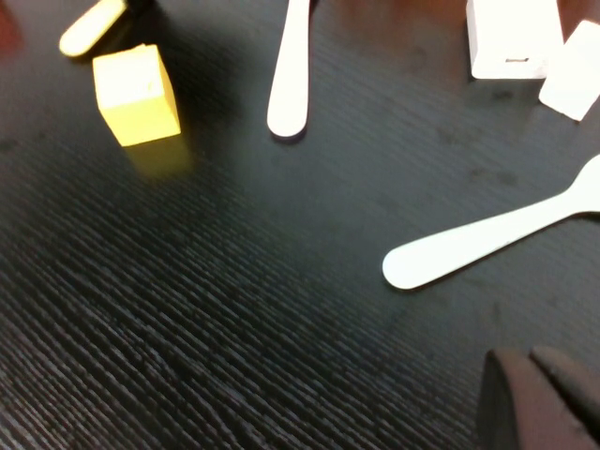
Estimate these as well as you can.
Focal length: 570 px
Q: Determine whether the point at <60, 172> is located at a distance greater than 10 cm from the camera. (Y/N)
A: Y
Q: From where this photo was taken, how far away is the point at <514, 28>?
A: 32.4 cm
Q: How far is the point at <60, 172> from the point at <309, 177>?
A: 14.4 cm
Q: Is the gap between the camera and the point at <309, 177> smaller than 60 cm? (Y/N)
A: Y
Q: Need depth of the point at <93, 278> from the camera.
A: 30.1 cm
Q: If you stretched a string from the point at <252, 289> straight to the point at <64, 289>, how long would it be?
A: 9.9 cm
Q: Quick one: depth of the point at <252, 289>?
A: 29.4 cm
